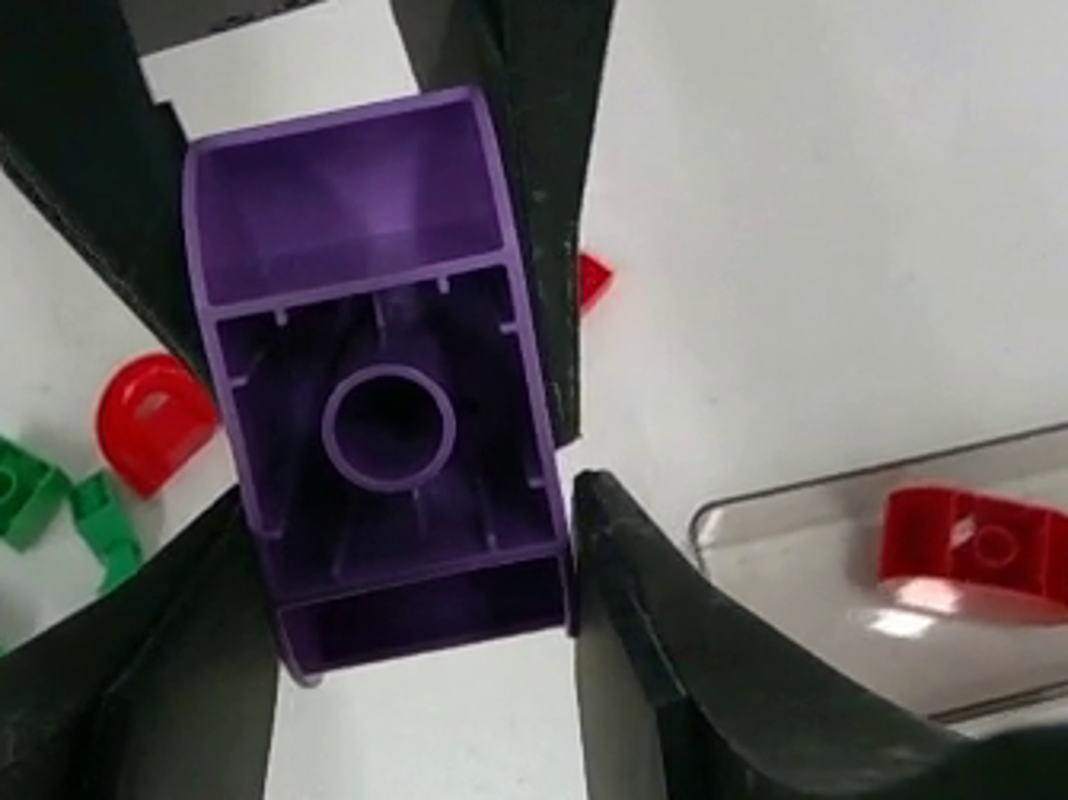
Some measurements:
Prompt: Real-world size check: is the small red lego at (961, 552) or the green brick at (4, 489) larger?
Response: The small red lego.

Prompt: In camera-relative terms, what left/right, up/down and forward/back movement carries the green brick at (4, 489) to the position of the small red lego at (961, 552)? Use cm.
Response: 32.6 cm to the right, 1.5 cm down and 4.4 cm back.

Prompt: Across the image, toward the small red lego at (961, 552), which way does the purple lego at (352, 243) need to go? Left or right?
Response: Right.

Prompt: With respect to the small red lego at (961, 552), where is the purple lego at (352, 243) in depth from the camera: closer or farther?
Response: Closer.

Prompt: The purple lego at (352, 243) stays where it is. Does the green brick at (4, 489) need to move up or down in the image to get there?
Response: Up.

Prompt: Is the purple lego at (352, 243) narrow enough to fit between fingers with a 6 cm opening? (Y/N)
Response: Y.

